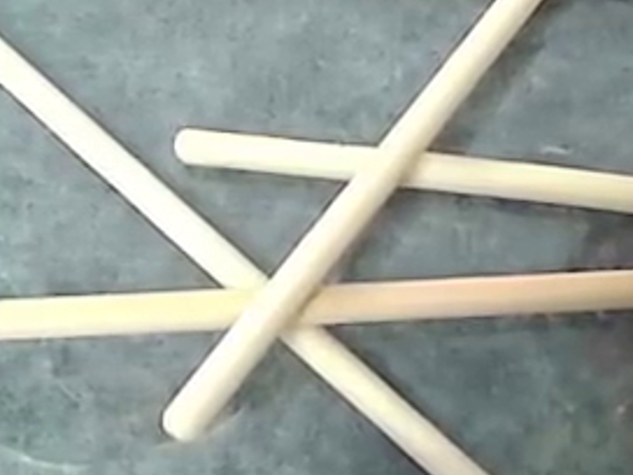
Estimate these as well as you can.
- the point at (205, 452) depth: 0.15 meters.
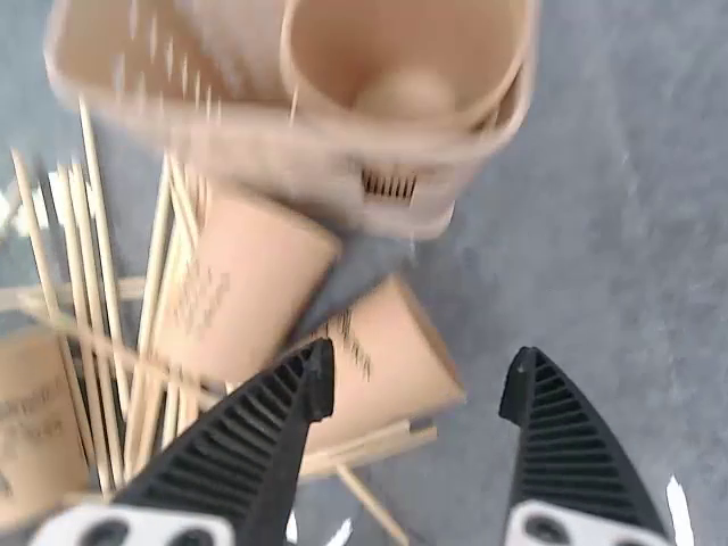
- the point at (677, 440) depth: 0.30 meters.
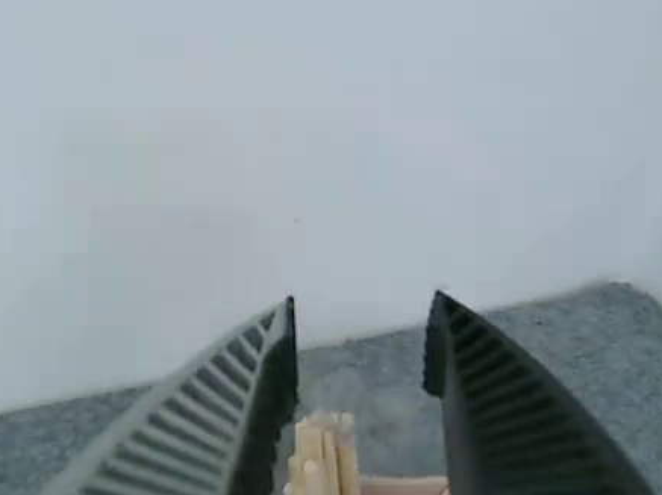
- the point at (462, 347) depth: 0.11 meters.
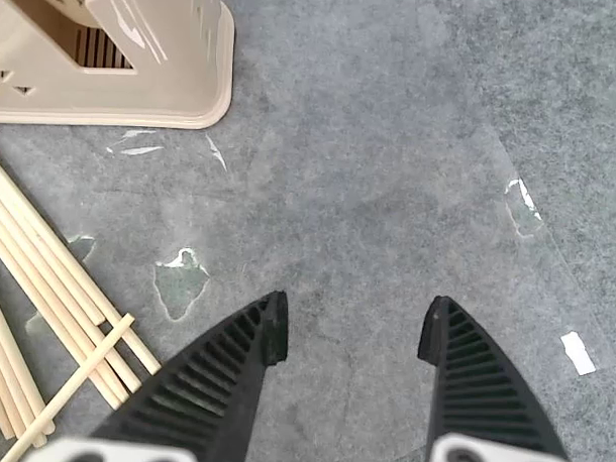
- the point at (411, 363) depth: 0.23 meters.
